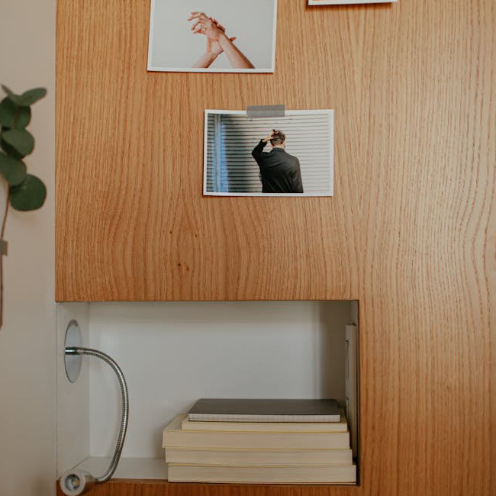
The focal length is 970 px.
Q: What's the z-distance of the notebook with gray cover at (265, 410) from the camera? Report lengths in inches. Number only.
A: 47.4
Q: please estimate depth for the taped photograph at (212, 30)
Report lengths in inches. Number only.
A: 46.4
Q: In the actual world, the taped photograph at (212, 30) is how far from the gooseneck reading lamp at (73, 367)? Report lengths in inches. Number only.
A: 17.9
